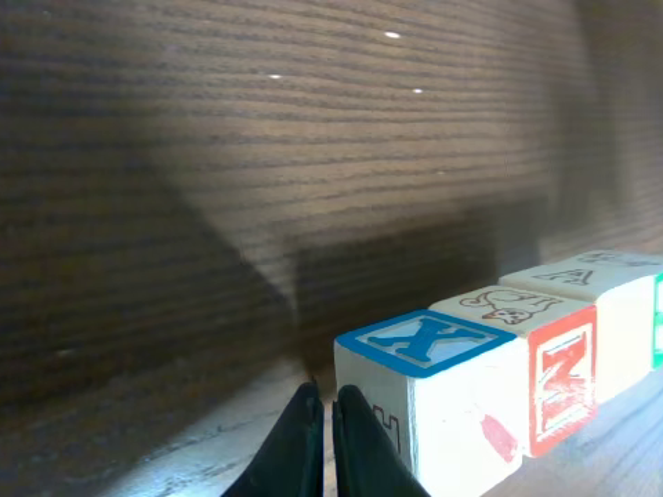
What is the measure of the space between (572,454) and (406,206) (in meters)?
0.160

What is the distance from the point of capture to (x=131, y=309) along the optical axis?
0.090m

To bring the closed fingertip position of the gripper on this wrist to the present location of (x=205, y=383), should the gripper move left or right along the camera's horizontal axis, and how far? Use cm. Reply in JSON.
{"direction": "left", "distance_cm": 2.7}

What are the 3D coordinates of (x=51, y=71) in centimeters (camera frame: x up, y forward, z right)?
(3.2, 8.0, -5.1)

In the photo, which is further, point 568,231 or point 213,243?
point 568,231

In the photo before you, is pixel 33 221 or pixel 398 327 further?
pixel 398 327

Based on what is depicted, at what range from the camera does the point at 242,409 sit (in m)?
0.105

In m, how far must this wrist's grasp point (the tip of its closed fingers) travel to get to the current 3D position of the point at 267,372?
0.020

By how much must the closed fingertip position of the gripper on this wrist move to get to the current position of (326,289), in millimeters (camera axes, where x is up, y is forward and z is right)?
(23, 24, 0)

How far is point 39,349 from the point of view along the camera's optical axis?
80 millimetres

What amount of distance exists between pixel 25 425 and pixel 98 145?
5.3 cm

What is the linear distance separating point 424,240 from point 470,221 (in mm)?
24

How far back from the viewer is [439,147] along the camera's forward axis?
145 mm

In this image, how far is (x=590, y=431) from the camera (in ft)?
0.722

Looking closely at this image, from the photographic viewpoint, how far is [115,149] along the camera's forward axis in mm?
87

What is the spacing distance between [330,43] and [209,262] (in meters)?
0.066

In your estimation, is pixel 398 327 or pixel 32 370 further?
pixel 398 327

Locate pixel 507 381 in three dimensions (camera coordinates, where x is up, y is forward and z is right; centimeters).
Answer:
(-2.8, 9.2, 3.6)

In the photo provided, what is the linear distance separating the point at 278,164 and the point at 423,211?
0.054 m

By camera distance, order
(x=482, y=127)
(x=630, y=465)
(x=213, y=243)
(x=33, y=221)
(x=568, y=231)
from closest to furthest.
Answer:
1. (x=33, y=221)
2. (x=213, y=243)
3. (x=482, y=127)
4. (x=568, y=231)
5. (x=630, y=465)

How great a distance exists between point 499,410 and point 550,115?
14.5 cm

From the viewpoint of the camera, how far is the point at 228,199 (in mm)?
101

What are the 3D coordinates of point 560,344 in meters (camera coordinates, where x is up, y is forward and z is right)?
(-0.022, 0.102, 0.052)

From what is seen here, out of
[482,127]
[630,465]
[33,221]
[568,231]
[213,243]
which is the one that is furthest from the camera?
[630,465]

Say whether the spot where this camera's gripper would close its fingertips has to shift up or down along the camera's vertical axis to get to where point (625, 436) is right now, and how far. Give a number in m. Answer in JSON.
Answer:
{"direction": "down", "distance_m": 0.071}

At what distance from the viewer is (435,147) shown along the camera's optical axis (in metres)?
0.145

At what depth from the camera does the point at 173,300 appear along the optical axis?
94mm
